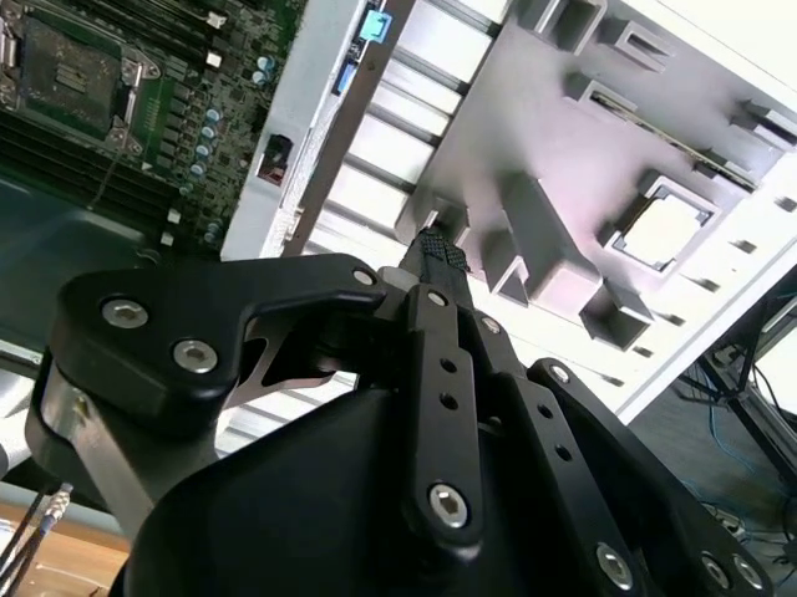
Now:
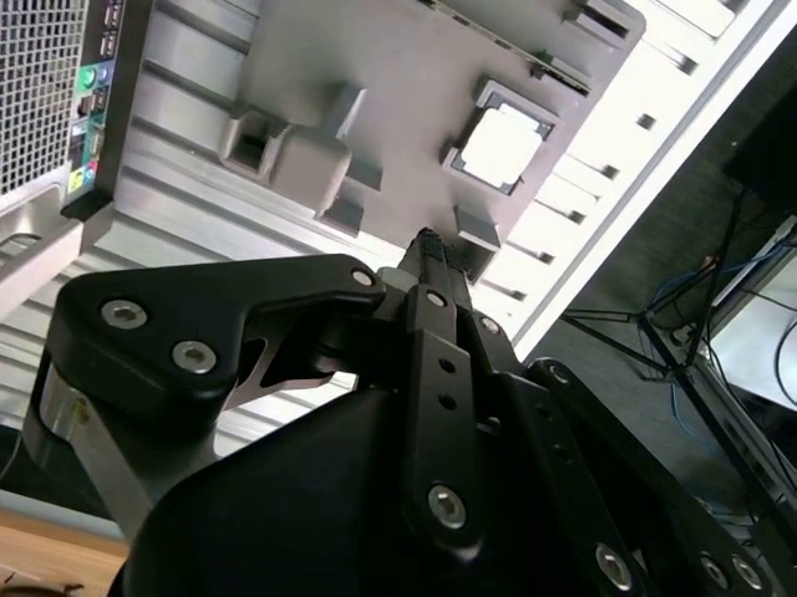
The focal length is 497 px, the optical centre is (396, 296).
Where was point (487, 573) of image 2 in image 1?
on the gripper
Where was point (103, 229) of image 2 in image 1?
hidden
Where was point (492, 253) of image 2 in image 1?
[647, 325]
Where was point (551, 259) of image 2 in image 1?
[681, 322]
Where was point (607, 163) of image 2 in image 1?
[744, 239]
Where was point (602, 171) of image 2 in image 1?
[740, 246]
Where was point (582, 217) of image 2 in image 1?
[716, 286]
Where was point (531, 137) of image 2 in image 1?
[690, 223]
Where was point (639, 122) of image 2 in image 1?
[780, 204]
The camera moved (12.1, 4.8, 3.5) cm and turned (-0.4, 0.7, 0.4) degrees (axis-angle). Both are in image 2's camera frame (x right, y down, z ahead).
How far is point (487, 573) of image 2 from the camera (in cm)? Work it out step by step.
Same point in image 1: it moves with the camera, so can't triangulate
Depth by eye ≈ 6.3 cm
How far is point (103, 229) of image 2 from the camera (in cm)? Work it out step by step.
Same point in image 1: hidden, so can't triangulate
Depth by eye ≈ 36.5 cm
